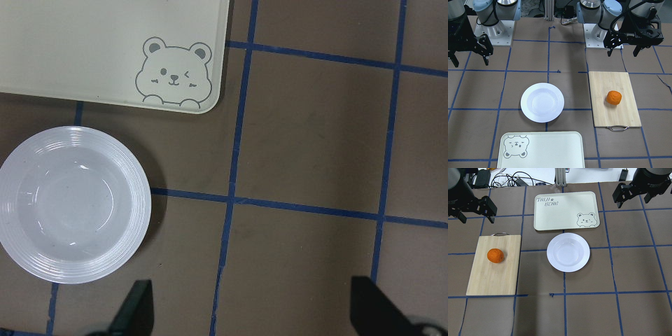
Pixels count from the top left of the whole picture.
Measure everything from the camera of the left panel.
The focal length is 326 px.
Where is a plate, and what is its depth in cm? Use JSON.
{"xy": [73, 202], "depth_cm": 48.7}
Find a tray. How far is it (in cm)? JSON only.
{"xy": [84, 50], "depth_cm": 49.1}
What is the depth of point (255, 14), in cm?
50.4
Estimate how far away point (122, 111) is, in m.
0.495
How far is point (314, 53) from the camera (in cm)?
50.7
